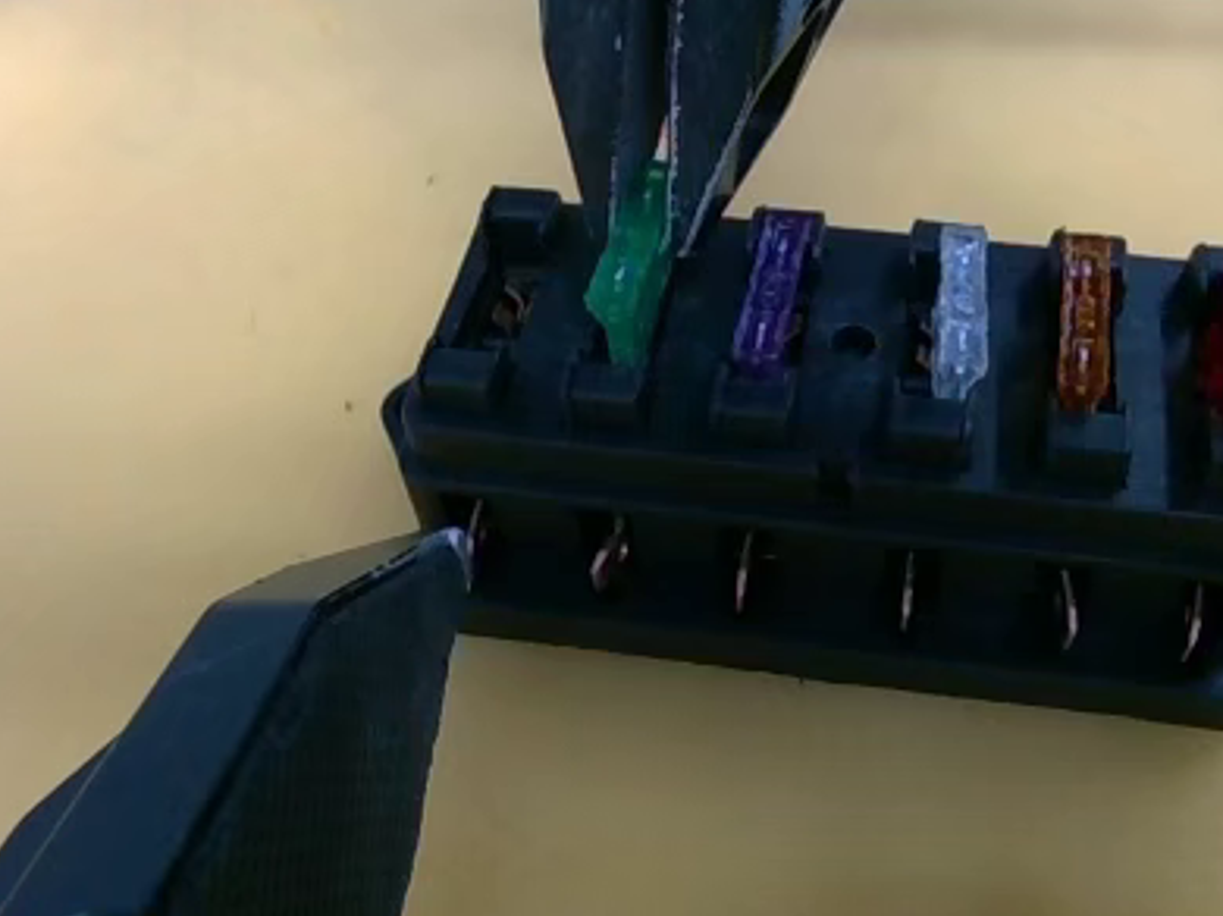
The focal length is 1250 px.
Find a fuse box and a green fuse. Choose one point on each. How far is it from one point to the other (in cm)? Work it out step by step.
Fuse box: at (951, 462), depth ≈ 12.2 cm
Green fuse: at (628, 277), depth ≈ 12.3 cm
Offset in the image plane ≈ 3.6 cm
Depth offset = 12.3 - 12.2 = 0.1 cm
Distance = sqrt(offset in the image plane^2 + depth offset^2) = sqrt(3.6^2 + 0.1^2) = 3.6 cm
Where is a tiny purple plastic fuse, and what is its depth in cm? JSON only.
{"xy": [782, 236], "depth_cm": 12.9}
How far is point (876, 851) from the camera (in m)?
0.127
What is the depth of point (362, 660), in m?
0.081
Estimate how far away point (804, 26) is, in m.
0.117
